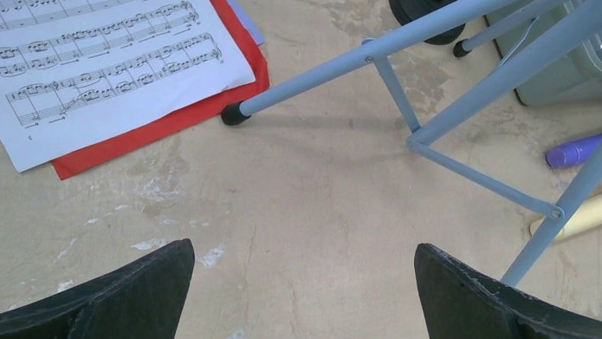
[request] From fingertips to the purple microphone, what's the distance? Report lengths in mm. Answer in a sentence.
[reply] The purple microphone lies roughly 440 mm from the fingertips.
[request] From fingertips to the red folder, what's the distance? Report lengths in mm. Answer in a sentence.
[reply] The red folder lies roughly 241 mm from the fingertips.
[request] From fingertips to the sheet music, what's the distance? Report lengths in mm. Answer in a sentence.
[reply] The sheet music lies roughly 299 mm from the fingertips.
